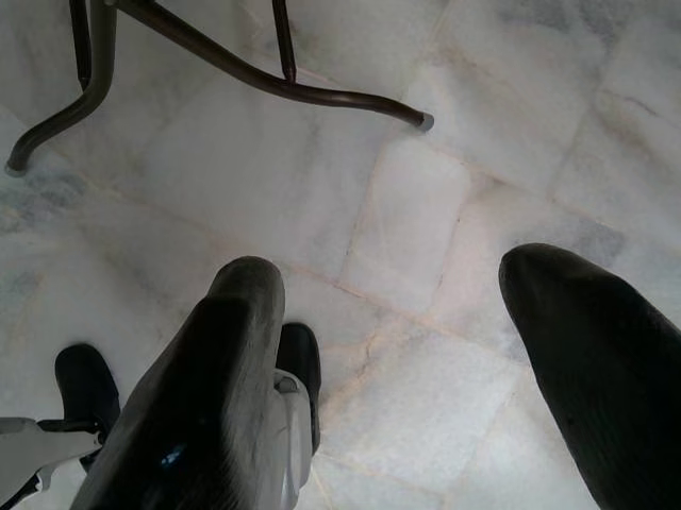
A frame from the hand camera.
Question: How far away does point (287, 146) sit from the point where this was shot, in centimeters? Use a full sentence.
Answer: The photo places point (287, 146) at a depth of 64.6 cm.

Question: How far away does point (585, 296) sit from the point where this was shot, in centimeters? Use a full sentence.
Answer: The photo places point (585, 296) at a depth of 7.4 cm.

Question: How far away does point (540, 277) sit from the point where this was shot, in centimeters? Use a full sentence.
Answer: The photo places point (540, 277) at a depth of 8.7 cm.

Question: How far away does point (16, 319) sit from the point where this was shot, in centimeters? Use a full sentence.
Answer: The photo places point (16, 319) at a depth of 62.1 cm.

